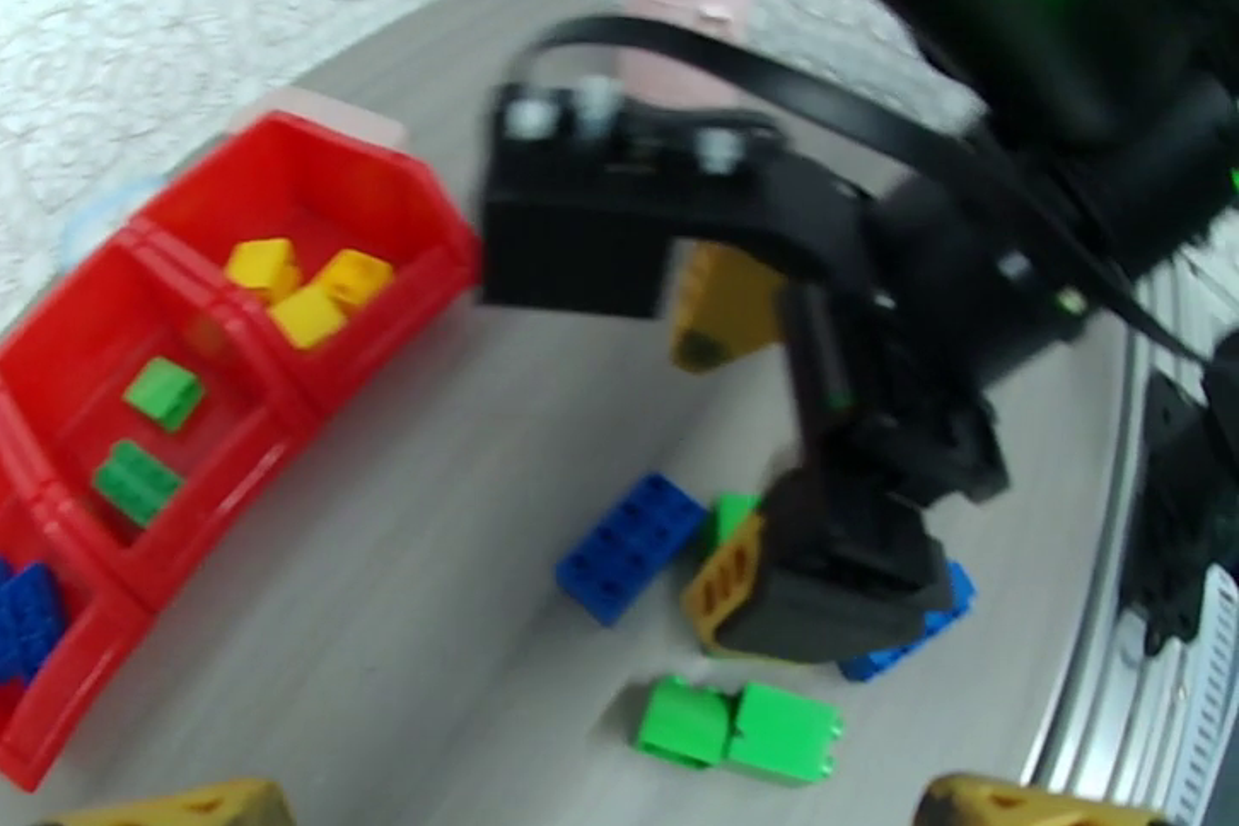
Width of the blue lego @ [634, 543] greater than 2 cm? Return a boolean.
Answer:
true
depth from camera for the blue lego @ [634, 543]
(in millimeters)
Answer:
Around 298 mm.
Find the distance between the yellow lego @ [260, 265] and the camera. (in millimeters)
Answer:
Depth: 352 mm.
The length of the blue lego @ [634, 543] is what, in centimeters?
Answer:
It's 6.6 cm long.
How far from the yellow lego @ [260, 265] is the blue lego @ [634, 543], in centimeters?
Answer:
It comes to 25.6 cm.
